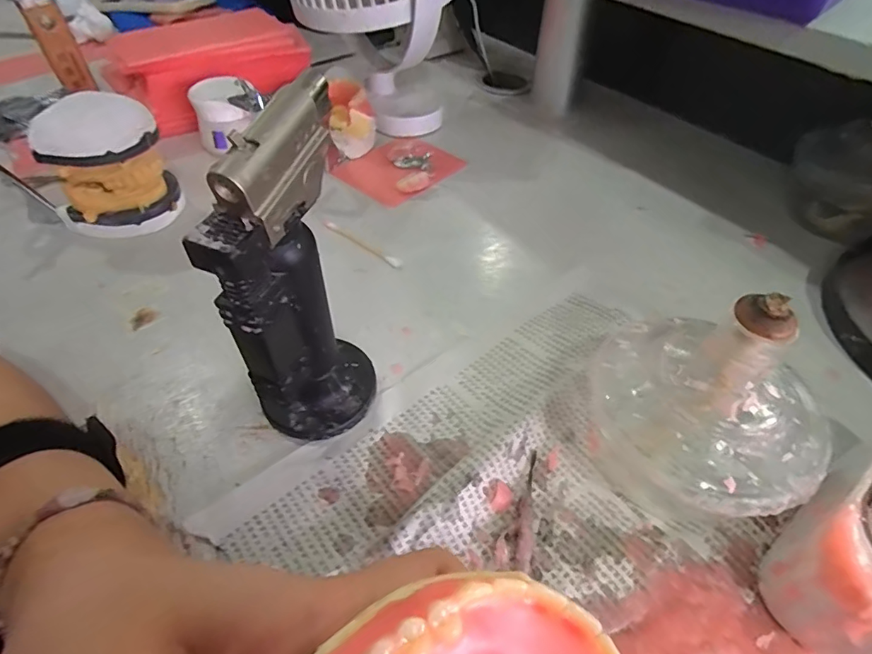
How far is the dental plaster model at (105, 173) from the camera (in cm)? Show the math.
Edge pixels: (78, 91), (133, 236)
Real size ≈ 10.6 cm
Size in the image = √((133 − 78)² + (236 − 91)²) = 155 px
Focal length ≈ 490 px
Depth = focal length × real size / size in the image = 490 × 10.6 / 155 = 33.5 cm
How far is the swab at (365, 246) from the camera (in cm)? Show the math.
Edge pixels: (324, 223), (401, 266)
Real size ≈ 6.3 cm
Size in the image = √((401 − 324)² + (266 − 223)²) = 88 px
Depth = focal length × real size / size in the image = 490 × 6.3 / 88 = 35.1 cm
